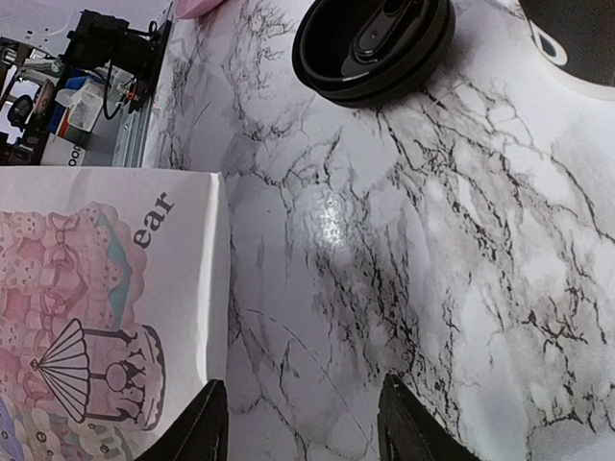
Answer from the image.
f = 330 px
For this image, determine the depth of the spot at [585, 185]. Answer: 9 centimeters
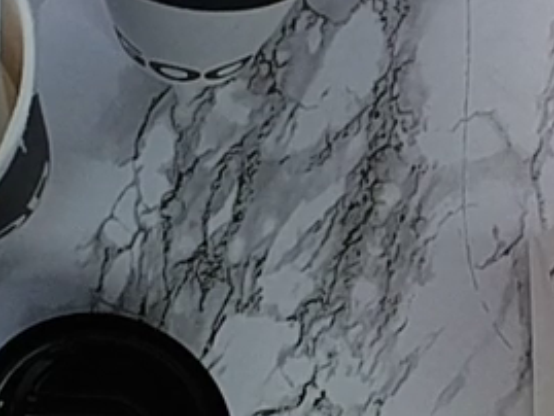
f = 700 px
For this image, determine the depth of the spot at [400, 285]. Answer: 28 centimeters
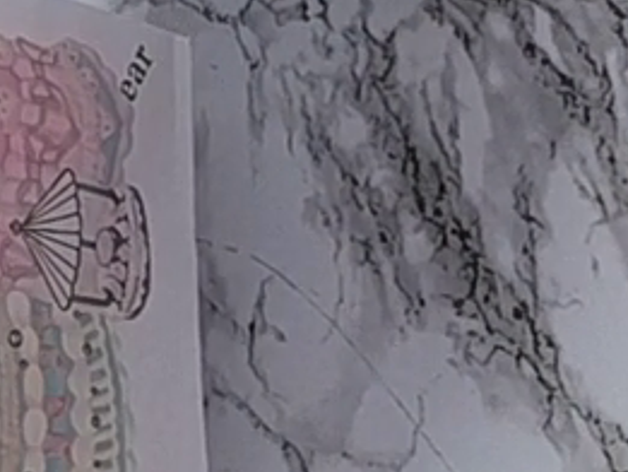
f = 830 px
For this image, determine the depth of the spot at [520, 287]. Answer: 21 centimeters
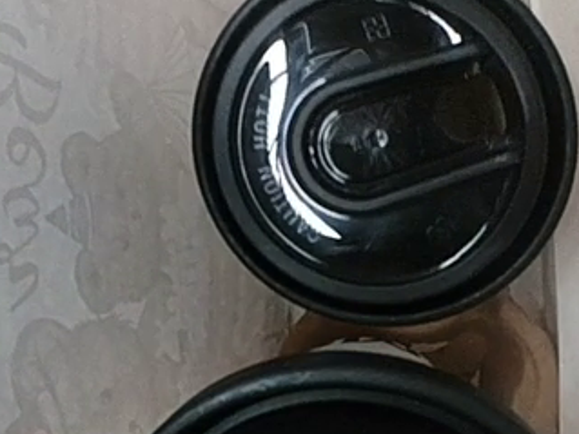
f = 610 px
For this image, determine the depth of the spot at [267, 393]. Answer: 8 centimeters
